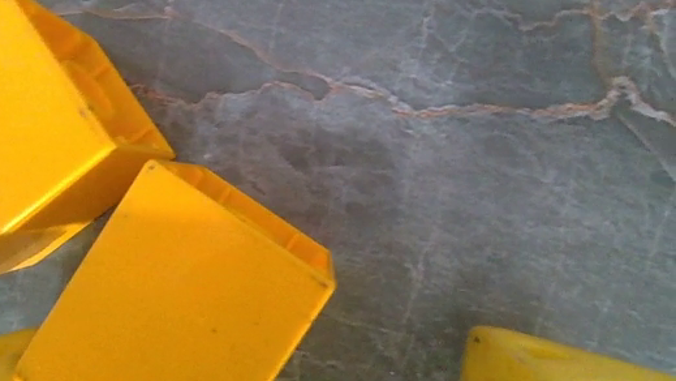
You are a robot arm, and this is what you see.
For an arm entering from the left edge of the camera's view, which of the yellow brick at (5, 135) or the yellow lego at (197, 291) is first in line?
(a) the yellow lego
(b) the yellow brick
-> b
Sweeping your gaze up the frame from its lower edge, which would you notice first, the yellow lego at (197, 291) or the yellow brick at (5, 135)?
(a) the yellow lego
(b) the yellow brick
-> a
If an object sitting exactly at the photo's centre swapped places with the yellow brick at (5, 135), which way would that object move, left or right?
(a) left
(b) right
-> a
